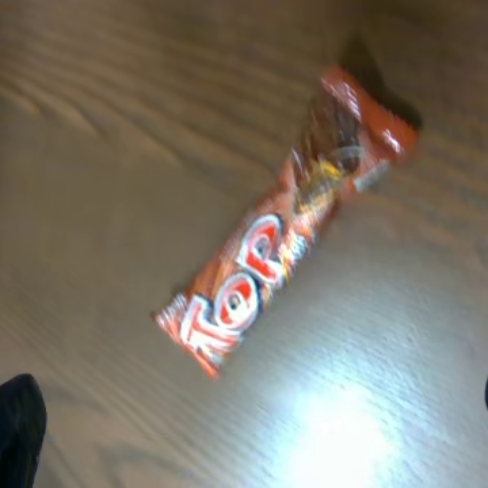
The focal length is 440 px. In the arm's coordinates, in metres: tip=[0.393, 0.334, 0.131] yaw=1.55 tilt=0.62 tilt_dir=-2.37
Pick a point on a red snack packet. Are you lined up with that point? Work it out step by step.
Red snack packet: pixel (357, 140)
Going straight down, the gripper lands at: (380, 311)
Error right in the picture ≈ -0.006 m
Error up in the picture ≈ 0.080 m
Picture right, in the arm's axes = (cos(yaw), sin(yaw)) = (cos(1.55), sin(1.55)) = (0.021, 1.000)
Picture up, in the arm's axes = (-sin(yaw), cos(yaw)) = (-1.000, 0.021)
Move = error right × picture right + error up × picture up = -0.006 × (0.021, 1.000) + 0.080 × (-1.000, 0.021) = (-0.080, -0.004) m
New position = tip + move = (0.393, 0.334) + (-0.080, -0.004) = (0.313, 0.330) m
Distance to move = √((-0.080)² + (-0.004)²) = 0.080 m
Lined up (within 0.02 m)? 0.080 ≥ 0.02, so no
